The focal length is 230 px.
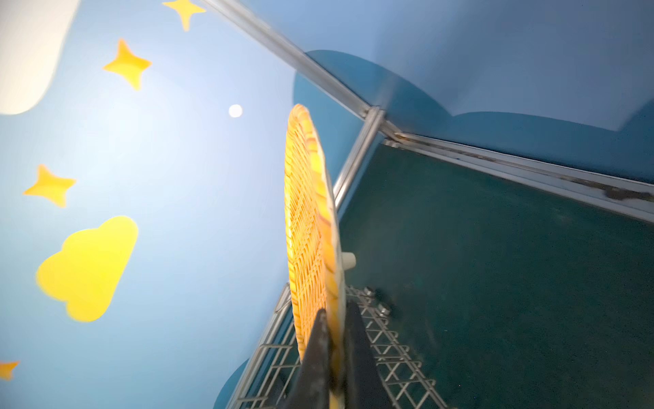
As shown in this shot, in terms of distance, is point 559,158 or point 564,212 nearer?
point 564,212

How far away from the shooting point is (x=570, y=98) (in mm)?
263

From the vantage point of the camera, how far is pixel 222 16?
46.8 centimetres

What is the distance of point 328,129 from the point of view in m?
0.643

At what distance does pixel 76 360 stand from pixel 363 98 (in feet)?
3.015

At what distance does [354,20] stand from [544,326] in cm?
46.7

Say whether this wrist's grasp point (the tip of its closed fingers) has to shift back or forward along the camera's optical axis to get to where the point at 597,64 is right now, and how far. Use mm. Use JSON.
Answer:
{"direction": "forward", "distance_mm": 115}

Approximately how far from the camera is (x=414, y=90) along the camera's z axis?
43.4 cm

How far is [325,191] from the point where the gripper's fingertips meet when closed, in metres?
0.050

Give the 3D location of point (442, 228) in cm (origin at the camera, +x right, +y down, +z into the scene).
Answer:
(22.9, 7.8, 46.3)

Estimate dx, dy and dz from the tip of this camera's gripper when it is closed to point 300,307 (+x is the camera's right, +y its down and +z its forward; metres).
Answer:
(-0.020, 0.038, 0.085)

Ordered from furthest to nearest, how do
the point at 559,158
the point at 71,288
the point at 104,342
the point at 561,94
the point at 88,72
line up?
the point at 104,342 > the point at 71,288 > the point at 88,72 > the point at 559,158 > the point at 561,94

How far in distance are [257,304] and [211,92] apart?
1.898 ft

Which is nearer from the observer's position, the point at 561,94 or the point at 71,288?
the point at 561,94

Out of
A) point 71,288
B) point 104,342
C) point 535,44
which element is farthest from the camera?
point 104,342

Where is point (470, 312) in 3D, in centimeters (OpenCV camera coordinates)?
(23.4, 19.3, 37.8)

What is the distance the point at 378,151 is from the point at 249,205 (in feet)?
1.309

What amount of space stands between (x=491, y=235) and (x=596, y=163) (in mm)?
165

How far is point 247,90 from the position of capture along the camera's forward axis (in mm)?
530

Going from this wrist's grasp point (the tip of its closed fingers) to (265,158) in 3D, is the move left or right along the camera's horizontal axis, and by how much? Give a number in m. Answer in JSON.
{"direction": "left", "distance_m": 0.162}

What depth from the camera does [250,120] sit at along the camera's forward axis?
0.552 metres

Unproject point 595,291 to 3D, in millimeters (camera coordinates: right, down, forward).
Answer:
(324, 120, 278)

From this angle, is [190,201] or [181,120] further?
[190,201]

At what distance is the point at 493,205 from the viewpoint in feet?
1.328

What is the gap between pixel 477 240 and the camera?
40.7 cm

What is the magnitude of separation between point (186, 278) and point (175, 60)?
48.5 centimetres

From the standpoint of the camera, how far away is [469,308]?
1.252 ft
